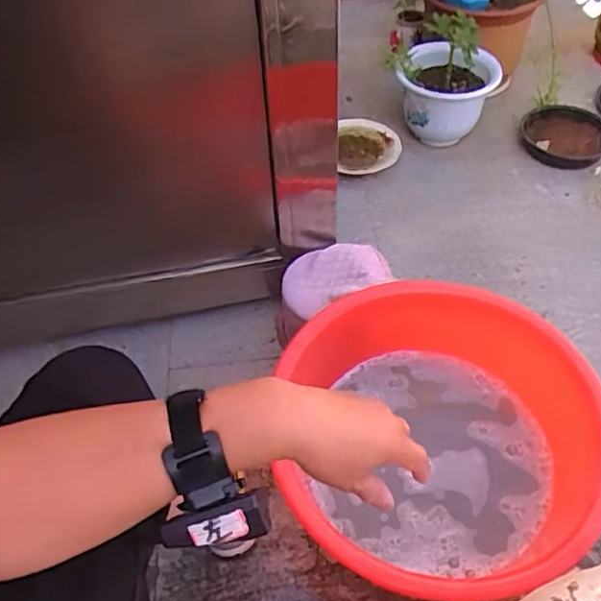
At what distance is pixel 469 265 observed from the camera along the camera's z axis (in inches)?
46.29

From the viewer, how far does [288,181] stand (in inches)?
43.77

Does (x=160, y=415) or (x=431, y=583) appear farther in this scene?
(x=431, y=583)

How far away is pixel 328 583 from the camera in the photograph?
0.80m

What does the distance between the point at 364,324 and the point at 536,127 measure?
0.88m

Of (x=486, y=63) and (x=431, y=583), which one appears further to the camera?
(x=486, y=63)

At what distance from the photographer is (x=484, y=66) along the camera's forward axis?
51.06 inches

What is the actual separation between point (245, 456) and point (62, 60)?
1.10 meters

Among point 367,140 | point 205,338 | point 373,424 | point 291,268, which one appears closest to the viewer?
point 373,424

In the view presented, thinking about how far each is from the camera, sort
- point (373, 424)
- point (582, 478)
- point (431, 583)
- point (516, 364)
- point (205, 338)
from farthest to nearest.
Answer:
point (205, 338), point (516, 364), point (582, 478), point (431, 583), point (373, 424)

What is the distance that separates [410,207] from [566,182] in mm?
354

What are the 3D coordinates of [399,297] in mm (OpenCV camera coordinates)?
(153, -5, 907)

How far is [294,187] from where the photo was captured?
1124mm

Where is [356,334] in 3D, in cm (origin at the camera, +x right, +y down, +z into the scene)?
(8.7, 5.2, 90.4)

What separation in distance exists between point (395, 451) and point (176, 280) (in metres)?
0.68

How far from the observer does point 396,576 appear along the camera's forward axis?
0.66 meters

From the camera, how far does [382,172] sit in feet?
4.57

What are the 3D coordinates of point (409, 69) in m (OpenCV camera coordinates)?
(0.256, -0.541, 1.374)

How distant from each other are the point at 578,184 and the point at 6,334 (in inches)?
46.75

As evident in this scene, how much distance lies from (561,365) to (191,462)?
1.866 feet

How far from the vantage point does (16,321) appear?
3.368 feet

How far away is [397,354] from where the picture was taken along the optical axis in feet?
3.27

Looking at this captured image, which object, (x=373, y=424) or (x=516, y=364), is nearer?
(x=373, y=424)
